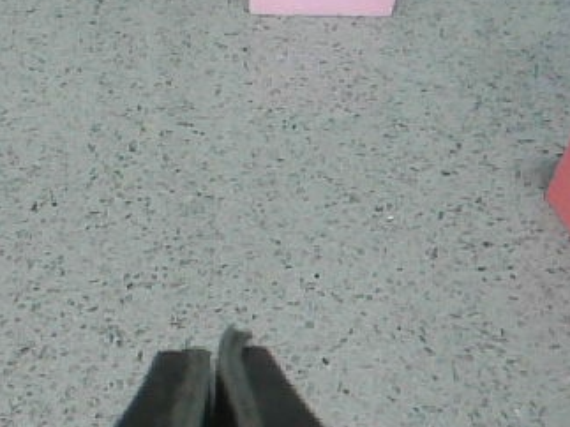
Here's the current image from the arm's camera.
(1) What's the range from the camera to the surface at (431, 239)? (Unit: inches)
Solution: It's about 12.0 inches away.
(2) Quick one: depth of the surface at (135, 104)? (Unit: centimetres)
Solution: Somewhere near 33.9 centimetres.
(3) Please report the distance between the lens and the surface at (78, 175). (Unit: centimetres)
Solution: 31.3 centimetres from the camera.
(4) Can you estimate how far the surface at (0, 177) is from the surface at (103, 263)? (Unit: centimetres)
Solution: Estimated: 5.6 centimetres.
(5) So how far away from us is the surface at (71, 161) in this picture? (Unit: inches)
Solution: 12.5 inches or so.
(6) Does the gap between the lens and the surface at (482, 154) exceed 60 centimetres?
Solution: no
